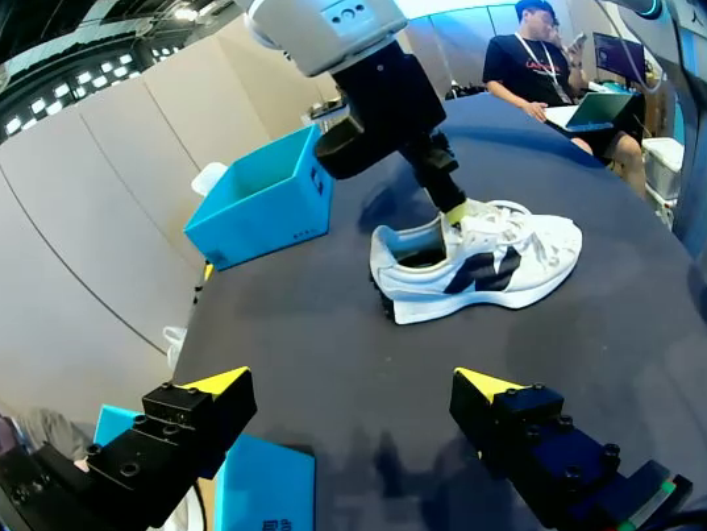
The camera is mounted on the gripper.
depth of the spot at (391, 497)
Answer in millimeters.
about 208 millimeters
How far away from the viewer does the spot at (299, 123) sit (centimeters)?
about 240.9 centimeters
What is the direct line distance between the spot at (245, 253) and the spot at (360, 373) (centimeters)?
about 39.6 centimeters
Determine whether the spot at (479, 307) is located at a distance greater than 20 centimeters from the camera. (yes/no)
yes
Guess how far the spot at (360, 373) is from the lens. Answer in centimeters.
about 32.7 centimeters
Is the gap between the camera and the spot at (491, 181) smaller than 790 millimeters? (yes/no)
yes
